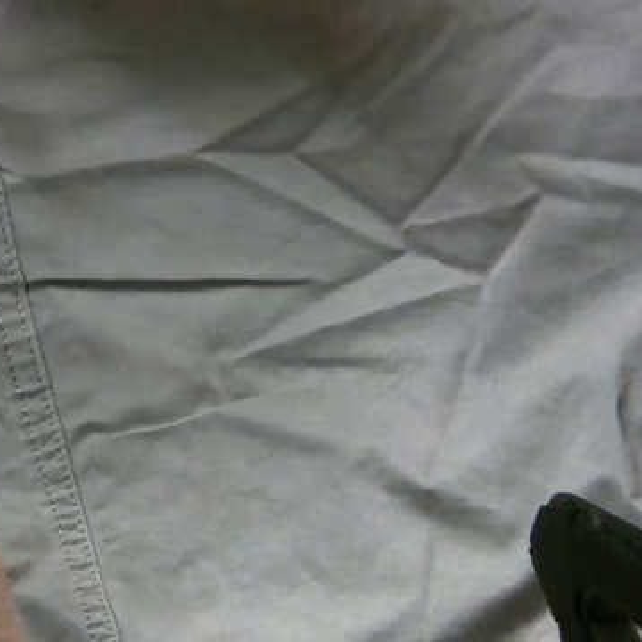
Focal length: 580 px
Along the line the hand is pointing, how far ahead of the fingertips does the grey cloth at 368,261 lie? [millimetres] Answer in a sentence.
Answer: The fingertips would come level with the grey cloth at 368,261 after a forward move of 106 millimetres.
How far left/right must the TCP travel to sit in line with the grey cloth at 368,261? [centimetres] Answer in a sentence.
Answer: Measured left/right from the fingertips, the grey cloth at 368,261 sits 3.4 centimetres to the right.
